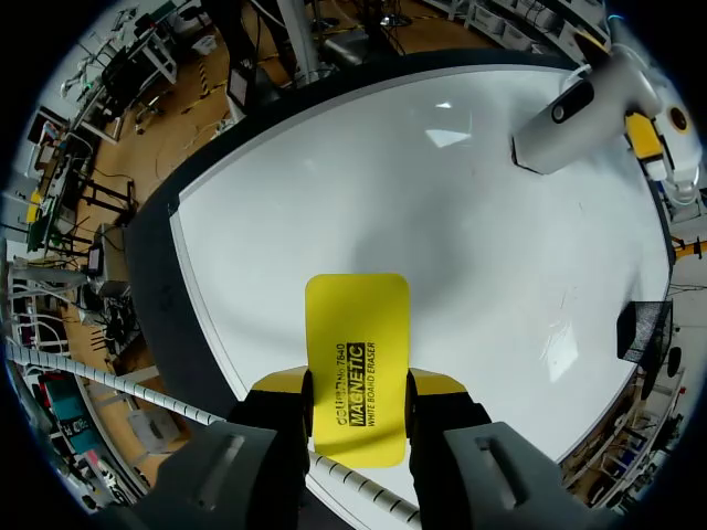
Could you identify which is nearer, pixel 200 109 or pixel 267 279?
pixel 267 279

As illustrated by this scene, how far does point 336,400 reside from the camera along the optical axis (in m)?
0.094

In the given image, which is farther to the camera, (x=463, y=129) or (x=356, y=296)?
(x=463, y=129)

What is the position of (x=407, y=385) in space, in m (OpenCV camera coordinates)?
(0.022, 0.054, 0.097)

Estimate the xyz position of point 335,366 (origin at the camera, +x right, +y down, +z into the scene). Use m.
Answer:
(-0.010, 0.042, 0.096)

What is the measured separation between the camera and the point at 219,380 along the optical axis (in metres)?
0.192

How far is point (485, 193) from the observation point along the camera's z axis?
19.1 centimetres

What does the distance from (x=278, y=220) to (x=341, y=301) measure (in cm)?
13.2

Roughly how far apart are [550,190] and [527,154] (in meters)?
0.050

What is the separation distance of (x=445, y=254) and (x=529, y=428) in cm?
23.6

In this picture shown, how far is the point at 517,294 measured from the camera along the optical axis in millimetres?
182

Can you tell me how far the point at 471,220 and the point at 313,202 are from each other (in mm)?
143

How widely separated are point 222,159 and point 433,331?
28.2 centimetres

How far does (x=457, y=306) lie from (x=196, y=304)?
254 millimetres

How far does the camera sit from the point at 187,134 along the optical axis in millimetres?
1097

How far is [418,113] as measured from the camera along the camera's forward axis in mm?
201

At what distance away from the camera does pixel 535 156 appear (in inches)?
7.53

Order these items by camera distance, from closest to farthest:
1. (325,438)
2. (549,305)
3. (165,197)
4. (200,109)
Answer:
(325,438), (549,305), (165,197), (200,109)

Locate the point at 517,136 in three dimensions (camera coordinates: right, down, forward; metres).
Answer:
(0.187, -0.158, 0.194)

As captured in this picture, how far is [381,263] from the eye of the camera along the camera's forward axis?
0.628 ft

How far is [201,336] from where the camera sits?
0.197 metres

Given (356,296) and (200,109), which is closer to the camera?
(356,296)

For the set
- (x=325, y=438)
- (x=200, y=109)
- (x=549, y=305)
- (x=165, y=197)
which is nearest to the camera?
(x=325, y=438)
